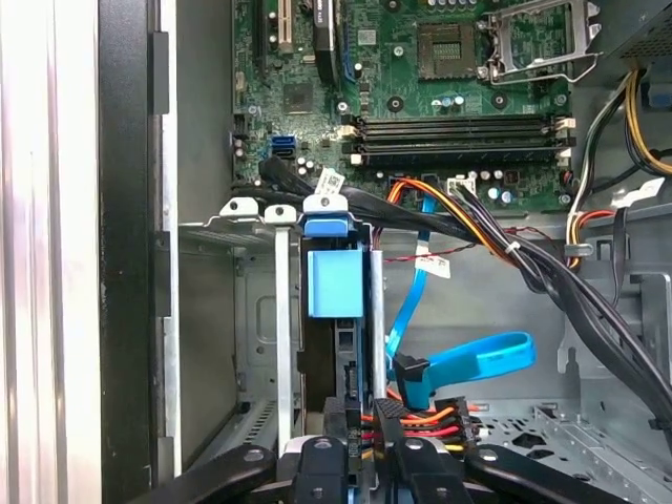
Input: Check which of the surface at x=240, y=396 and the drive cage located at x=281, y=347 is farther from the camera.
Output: the surface at x=240, y=396
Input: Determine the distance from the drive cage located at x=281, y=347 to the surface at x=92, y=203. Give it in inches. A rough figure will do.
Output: 3 inches
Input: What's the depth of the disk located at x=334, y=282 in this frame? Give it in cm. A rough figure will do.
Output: 16 centimetres
